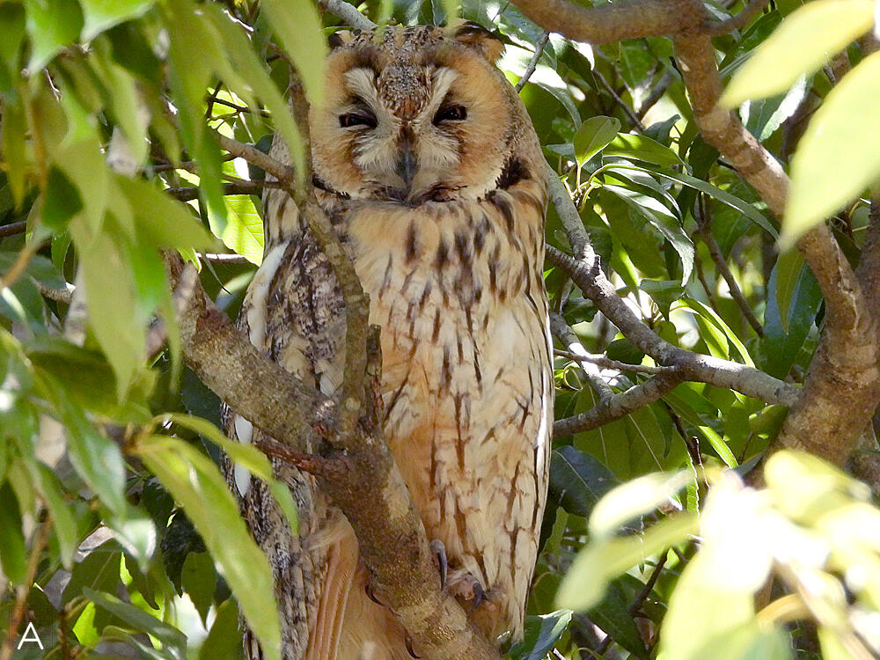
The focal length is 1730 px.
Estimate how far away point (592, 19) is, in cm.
90.9
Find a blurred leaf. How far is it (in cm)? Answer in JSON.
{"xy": [618, 560], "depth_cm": 67.3}
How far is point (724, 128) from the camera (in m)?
0.98
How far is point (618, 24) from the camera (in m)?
0.91
